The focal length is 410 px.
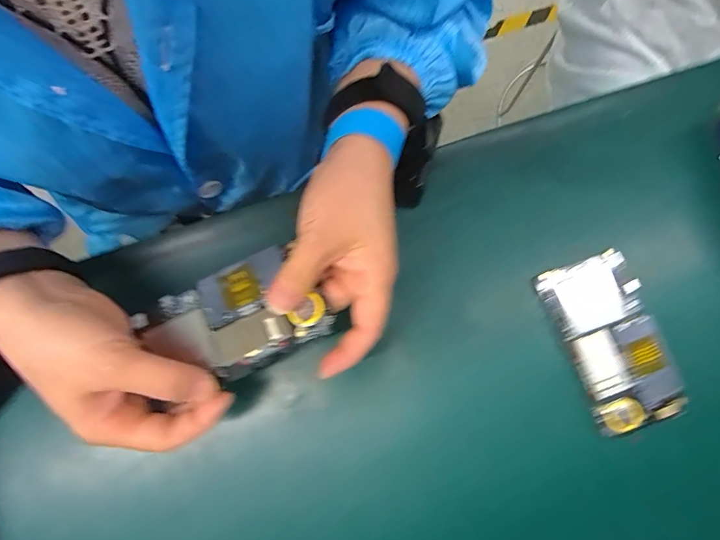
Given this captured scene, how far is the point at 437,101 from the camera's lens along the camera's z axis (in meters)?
0.30

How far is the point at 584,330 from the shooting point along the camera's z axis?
303 mm

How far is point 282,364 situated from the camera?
0.34m

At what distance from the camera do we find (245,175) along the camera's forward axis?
1.104 ft

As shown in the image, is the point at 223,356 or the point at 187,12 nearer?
the point at 187,12

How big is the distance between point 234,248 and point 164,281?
58 mm

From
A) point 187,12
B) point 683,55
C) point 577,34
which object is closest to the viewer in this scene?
point 187,12

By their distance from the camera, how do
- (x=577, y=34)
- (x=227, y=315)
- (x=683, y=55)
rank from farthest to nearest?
(x=577, y=34), (x=683, y=55), (x=227, y=315)

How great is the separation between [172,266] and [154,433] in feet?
0.45

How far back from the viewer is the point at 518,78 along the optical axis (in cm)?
108.1

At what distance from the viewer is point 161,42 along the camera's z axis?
19.7 cm

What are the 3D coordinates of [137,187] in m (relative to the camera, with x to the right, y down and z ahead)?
(-0.154, -0.058, 0.292)

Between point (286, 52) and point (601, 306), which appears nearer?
point (286, 52)

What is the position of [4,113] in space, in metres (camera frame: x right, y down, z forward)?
(-0.170, -0.075, 0.204)

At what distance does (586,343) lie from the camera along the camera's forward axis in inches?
11.86

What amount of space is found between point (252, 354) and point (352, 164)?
5.06 inches

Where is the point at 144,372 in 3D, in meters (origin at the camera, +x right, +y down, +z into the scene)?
(-0.111, 0.053, 0.221)

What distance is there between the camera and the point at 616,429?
0.29m

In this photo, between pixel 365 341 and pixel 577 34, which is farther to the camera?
pixel 577 34

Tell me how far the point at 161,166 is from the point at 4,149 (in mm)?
79

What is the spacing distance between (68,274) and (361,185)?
0.616 ft

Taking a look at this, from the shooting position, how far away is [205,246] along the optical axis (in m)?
0.34

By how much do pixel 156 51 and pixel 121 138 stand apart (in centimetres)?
5.9
